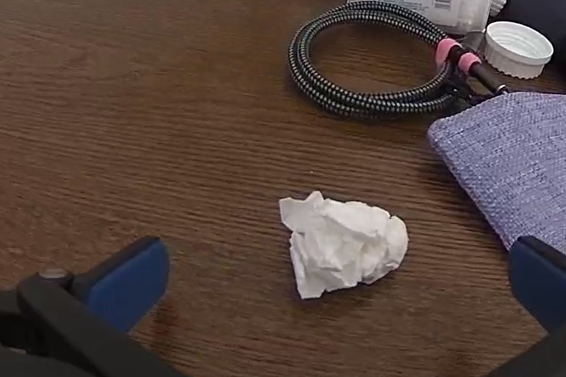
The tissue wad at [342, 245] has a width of 2.7 centimeters.
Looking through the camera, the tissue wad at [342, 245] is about 16.5 centimeters away.
